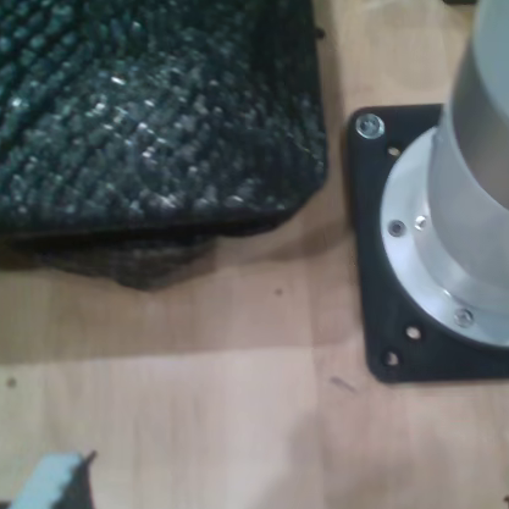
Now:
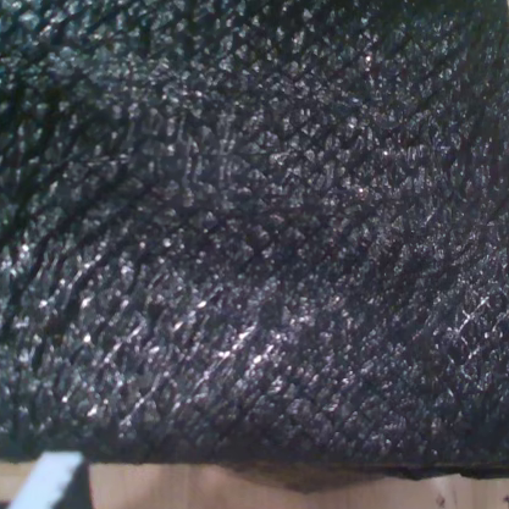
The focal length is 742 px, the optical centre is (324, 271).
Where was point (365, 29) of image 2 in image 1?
out of view
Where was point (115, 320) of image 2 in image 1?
out of view
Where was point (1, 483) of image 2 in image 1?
out of view
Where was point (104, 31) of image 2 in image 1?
out of view
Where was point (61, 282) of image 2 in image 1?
out of view
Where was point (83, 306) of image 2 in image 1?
out of view
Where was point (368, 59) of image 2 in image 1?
out of view
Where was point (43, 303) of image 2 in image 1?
out of view
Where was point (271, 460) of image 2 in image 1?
[31, 233]
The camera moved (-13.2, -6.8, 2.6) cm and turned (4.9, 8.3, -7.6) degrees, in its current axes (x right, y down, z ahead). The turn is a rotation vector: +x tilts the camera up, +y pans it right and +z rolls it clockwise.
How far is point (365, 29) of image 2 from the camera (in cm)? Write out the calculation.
In image 1: out of view, so can't triangulate
Estimated depth ~ 32.1 cm
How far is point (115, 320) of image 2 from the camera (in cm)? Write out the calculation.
In image 1: out of view, so can't triangulate
Estimated depth ~ 23.7 cm
